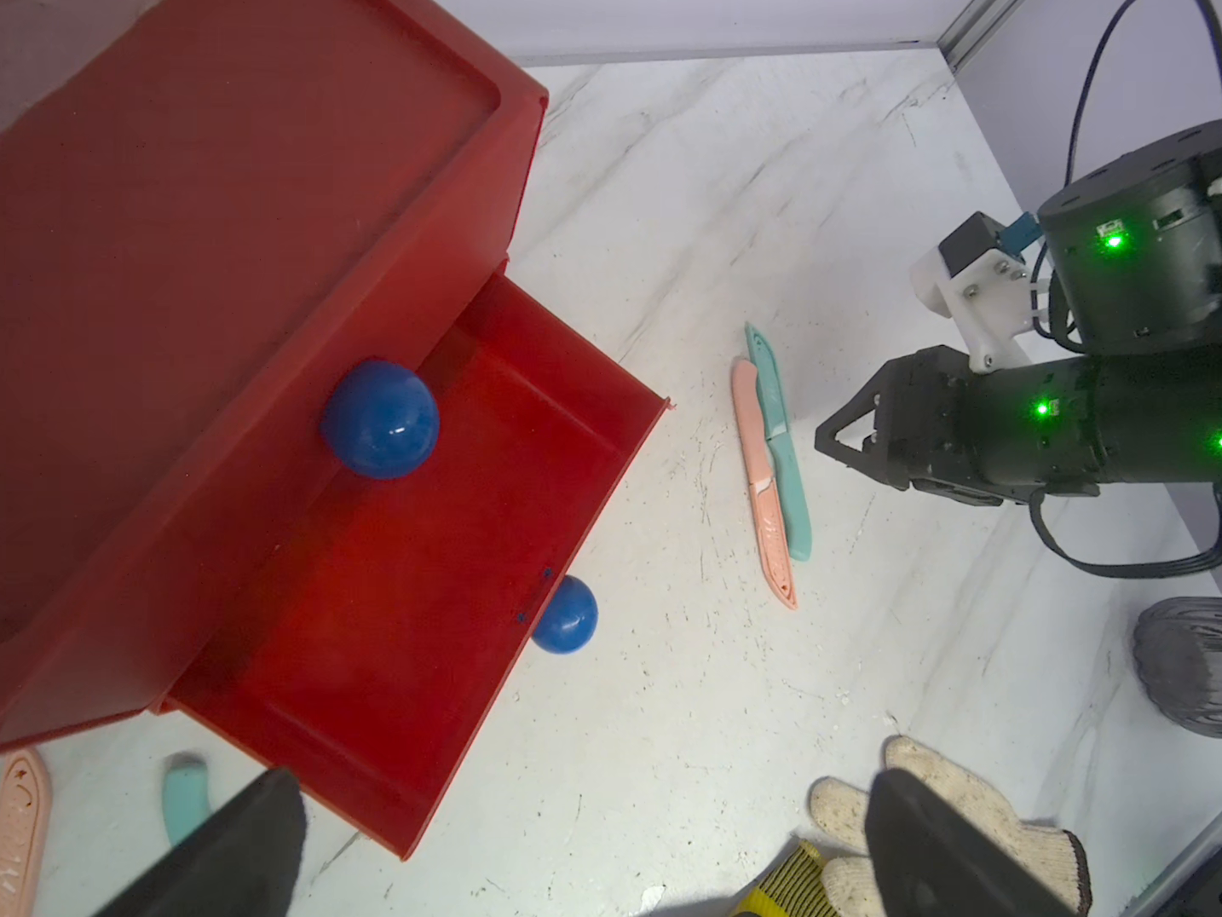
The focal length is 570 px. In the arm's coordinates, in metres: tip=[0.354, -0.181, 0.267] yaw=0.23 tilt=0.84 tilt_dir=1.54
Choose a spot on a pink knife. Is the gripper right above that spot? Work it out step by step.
Pink knife: pixel (745, 375)
Going straight down, the gripper lands at: (470, 726)
Error right in the image ≈ 0.187 m
Error up in the image ≈ 0.224 m
Image right, in the arm's axes = (cos(yaw), sin(yaw)) = (cos(0.23), sin(0.23)) = (0.974, 0.228)
Image up, in the arm's axes = (-sin(yaw), cos(yaw)) = (-0.228, 0.974)
Move = error right * image right + error up * image up = 0.187 * (0.974, 0.228) + 0.224 * (-0.228, 0.974) = (0.131, 0.261) m
Goal = tip + move = (0.354, -0.181) + (0.131, 0.261) = (0.485, 0.080) m
Distance to move = sqrt(0.131^2 + 0.261^2) = 0.292 m
Lined up (within 0.02 m)? 0.292 >= 0.02, so no
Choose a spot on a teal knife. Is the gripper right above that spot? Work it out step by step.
Teal knife: pixel (796, 514)
Going straight down, the gripper lands at: (470, 726)
Error right in the image ≈ 0.221 m
Error up in the image ≈ 0.127 m
Image right, in the arm's axes = (cos(yaw), sin(yaw)) = (cos(0.23), sin(0.23)) = (0.974, 0.228)
Image up, in the arm's axes = (-sin(yaw), cos(yaw)) = (-0.228, 0.974)
Move = error right * image right + error up * image up = 0.221 * (0.974, 0.228) + 0.127 * (-0.228, 0.974) = (0.186, 0.174) m
Goal = tip + move = (0.354, -0.181) + (0.186, 0.174) = (0.540, -0.007) m
Distance to move = sqrt(0.186^2 + 0.174^2) = 0.255 m
Lined up (within 0.02 m)? 0.255 >= 0.02, so no
